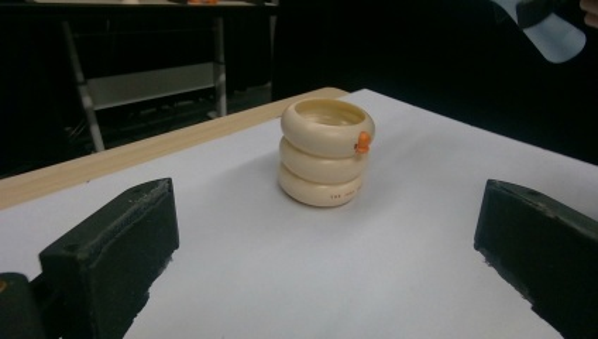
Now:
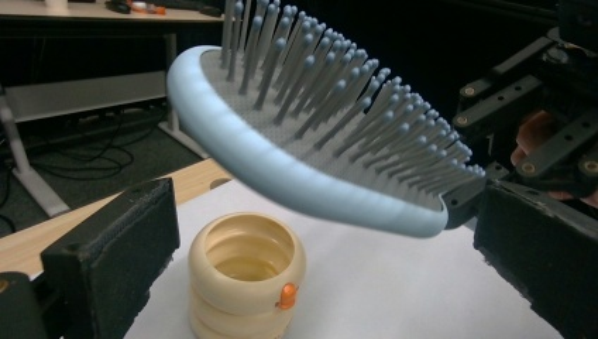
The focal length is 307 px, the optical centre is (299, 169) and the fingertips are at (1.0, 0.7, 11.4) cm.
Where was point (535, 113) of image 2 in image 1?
out of view
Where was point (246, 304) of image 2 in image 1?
[330, 144]
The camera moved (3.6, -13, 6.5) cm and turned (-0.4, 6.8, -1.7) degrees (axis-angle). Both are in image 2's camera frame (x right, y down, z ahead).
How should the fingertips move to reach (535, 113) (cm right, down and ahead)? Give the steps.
In image 1: out of view, so can't triangulate
Depth by eye ≈ 17.3 cm
Right of the camera ≈ 13.5 cm
Down from the camera ≈ -3.2 cm
From the fingertips = (right, down, depth) - fingertips = (13.5, -3.2, 17.3) - (1.0, 0.7, 11.4) = (12.5, -3.9, 5.9) cm
If I closed now, would that point be between the fingertips? no
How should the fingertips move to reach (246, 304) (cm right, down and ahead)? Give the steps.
In image 1: (330, 144)
Lens distortion: small
Corrected for the turn = (330, 144) rotated by (0.4, -6.8, 1.7) degrees = (294, 142)
Disparity in y = 142 - 304 = -162 px
Pixels from centre = 142 - 169 = -27 px
Depth = (focal length * move down - pixels from centre * move ahead) / disparity = (307 * (-13) - (-27) * 6.5) / (-162) = (-3991 - (-175.5)) / (-162) = -3815.5 / (-162) = 23.6 cm
Right of the camera = (x - centre x) * depth / focal length = (246 - 299) * 23.6 / 307 = -4.1 cm
Down from the camera = (y - centre y) * depth / focal length = (304 - 169) * 23.6 / 307 = 10.4 cm
From the fingertips = (right, down, depth) - fingertips = (-4.1, 10.4, 23.6) - (1.0, 0.7, 11.4) = (-5.1, 9.7, 12.2) cm
If I closed now, would that point be between the fingertips? no
